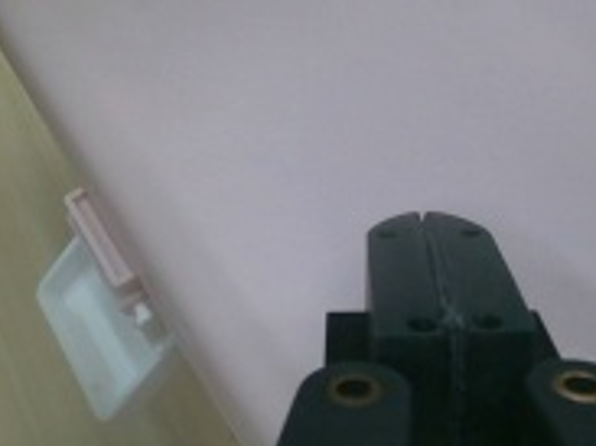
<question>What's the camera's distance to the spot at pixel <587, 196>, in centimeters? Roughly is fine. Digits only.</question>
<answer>11</answer>
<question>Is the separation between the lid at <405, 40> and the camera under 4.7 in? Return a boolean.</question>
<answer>False</answer>
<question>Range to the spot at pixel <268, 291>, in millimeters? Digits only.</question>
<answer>115</answer>
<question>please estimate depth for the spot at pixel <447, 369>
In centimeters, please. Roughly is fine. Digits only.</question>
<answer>8</answer>
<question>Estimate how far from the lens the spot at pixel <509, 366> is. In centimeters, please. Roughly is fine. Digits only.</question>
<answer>8</answer>
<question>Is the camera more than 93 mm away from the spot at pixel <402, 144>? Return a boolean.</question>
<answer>True</answer>
